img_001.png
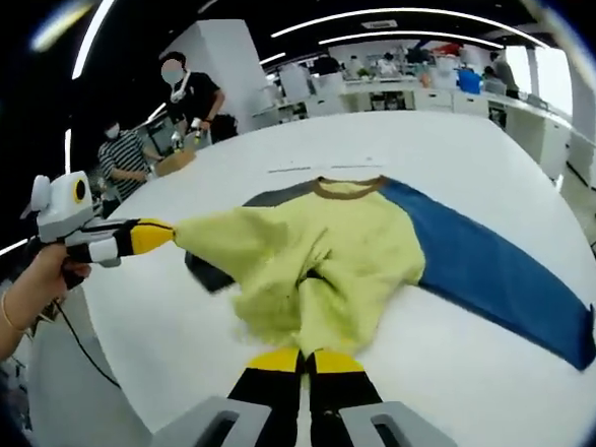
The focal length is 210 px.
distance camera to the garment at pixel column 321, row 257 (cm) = 19
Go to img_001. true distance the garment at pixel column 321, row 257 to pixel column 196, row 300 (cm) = 19
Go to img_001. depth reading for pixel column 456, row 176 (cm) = 31
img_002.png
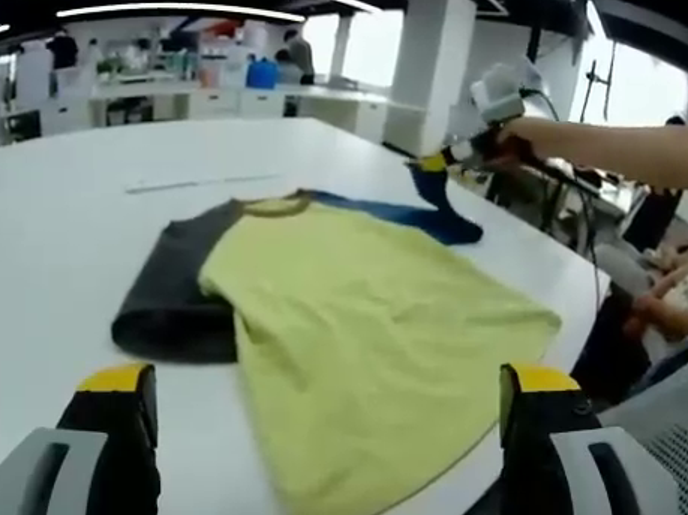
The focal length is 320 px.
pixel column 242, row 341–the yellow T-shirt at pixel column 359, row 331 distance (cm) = 11
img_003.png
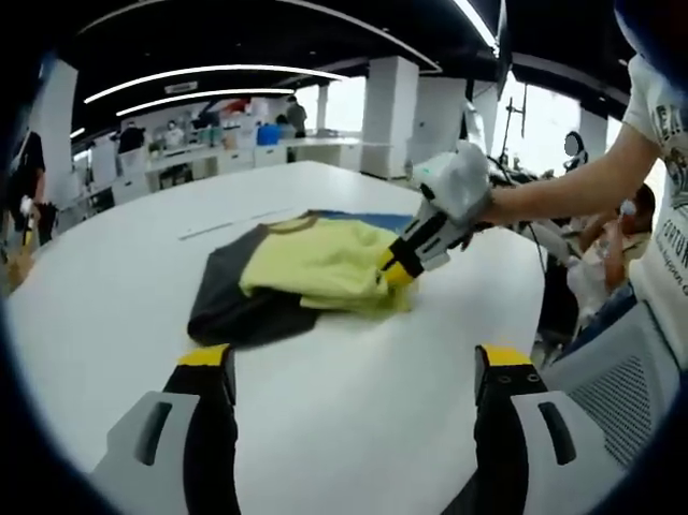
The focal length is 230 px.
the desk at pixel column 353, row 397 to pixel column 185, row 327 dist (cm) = 21
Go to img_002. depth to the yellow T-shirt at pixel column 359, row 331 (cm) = 29
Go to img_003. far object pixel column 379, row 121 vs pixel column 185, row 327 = pixel column 379, row 121
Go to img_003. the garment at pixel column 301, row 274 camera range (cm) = 32
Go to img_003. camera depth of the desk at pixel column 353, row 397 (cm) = 18
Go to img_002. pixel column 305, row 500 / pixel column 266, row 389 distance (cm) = 9
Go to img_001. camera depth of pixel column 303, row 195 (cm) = 39
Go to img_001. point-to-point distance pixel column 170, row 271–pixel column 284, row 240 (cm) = 27
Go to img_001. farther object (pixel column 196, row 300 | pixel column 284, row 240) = pixel column 196, row 300
